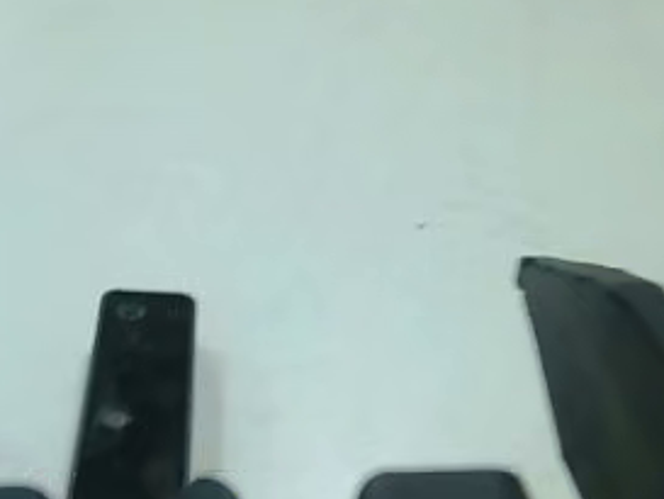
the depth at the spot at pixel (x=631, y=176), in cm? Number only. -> 32.8
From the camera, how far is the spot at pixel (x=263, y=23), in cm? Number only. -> 39.1
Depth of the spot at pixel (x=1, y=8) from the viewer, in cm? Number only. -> 36.2
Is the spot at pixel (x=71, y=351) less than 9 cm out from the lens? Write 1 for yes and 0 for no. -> 0
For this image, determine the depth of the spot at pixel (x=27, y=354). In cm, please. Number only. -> 19.8
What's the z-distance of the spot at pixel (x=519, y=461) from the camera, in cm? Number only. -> 20.2
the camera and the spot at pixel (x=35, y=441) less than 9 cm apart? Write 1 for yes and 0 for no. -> 0
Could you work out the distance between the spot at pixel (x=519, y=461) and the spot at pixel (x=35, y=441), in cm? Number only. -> 13.0
